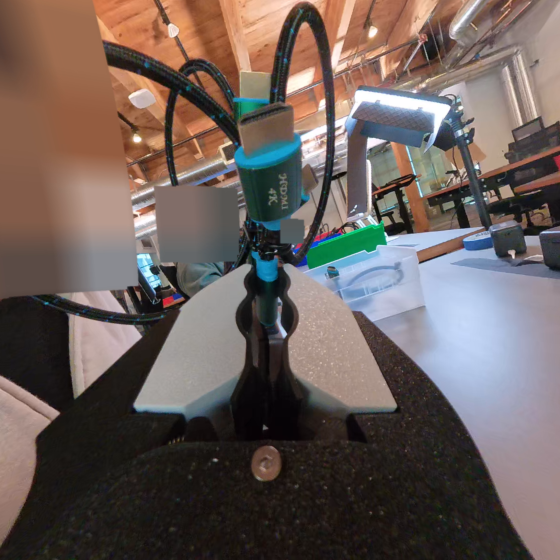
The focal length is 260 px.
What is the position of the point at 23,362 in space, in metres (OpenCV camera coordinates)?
(-0.213, 0.069, 0.208)

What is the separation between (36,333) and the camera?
0.224m

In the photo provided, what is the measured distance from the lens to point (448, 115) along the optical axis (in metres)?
0.797

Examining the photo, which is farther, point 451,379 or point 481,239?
point 481,239

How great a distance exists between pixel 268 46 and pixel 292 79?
96.4cm

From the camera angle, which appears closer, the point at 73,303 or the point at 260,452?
the point at 260,452

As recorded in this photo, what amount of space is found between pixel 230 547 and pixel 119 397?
4.2cm

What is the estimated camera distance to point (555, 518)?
0.468ft

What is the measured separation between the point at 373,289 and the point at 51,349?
443 millimetres

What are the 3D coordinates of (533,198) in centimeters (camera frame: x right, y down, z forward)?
(184.0, -59.4, 197.8)

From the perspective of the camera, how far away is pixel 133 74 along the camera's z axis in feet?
9.279

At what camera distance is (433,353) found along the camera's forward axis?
0.321m

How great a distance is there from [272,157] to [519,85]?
6.646 meters

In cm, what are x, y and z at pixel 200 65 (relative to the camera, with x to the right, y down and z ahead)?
(-3.8, -10.1, 12.3)

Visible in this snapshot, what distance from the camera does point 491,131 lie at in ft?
15.953

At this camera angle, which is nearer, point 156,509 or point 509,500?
point 156,509

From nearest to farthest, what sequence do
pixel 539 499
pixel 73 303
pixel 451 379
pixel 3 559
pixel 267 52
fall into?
pixel 3 559 < pixel 73 303 < pixel 539 499 < pixel 451 379 < pixel 267 52

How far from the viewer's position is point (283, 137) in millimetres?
87

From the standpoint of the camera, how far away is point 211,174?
4.892 metres

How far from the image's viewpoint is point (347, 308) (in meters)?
0.097

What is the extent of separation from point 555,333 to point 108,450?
0.396 meters

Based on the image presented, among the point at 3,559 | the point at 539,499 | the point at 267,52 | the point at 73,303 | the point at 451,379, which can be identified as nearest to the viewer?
the point at 3,559

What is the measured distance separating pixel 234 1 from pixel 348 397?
360.6 centimetres
